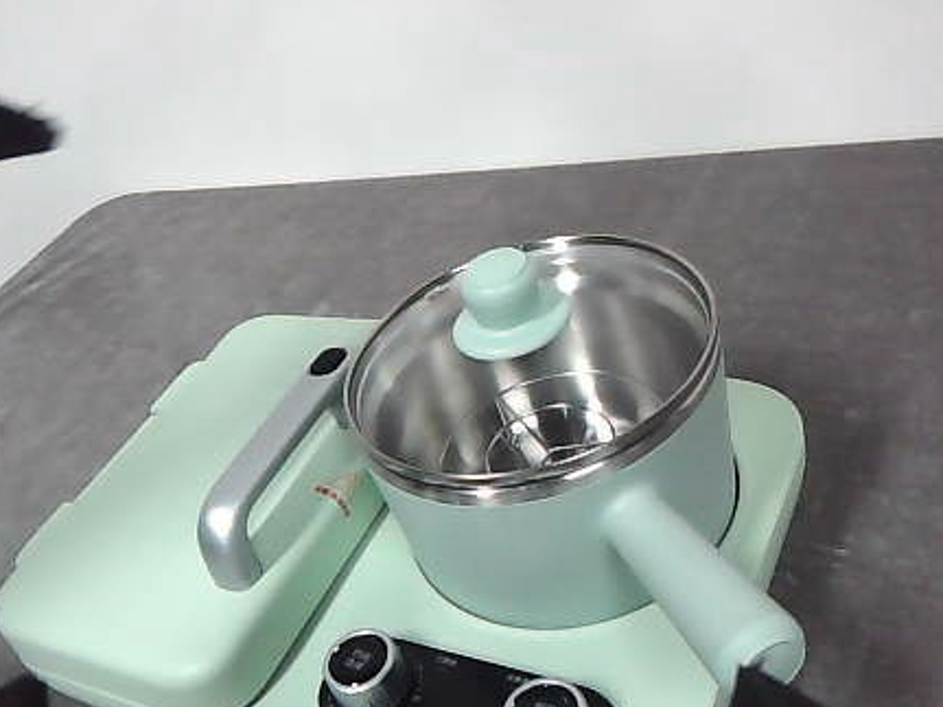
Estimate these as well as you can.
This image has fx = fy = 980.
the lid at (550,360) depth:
41.5 cm
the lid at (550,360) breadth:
9.4 cm
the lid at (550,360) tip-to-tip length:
14.8 cm
